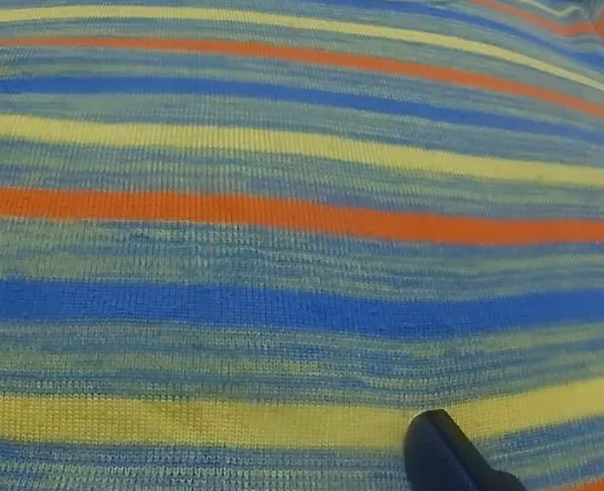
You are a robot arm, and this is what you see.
The camera sees the unfolded striped sweater at (230, 225) at a depth of 0.122 meters.
The range from the camera to the surface at (167, 390) is 0.094 meters.
The camera is separated from the surface at (436, 251) by 0.132 meters.
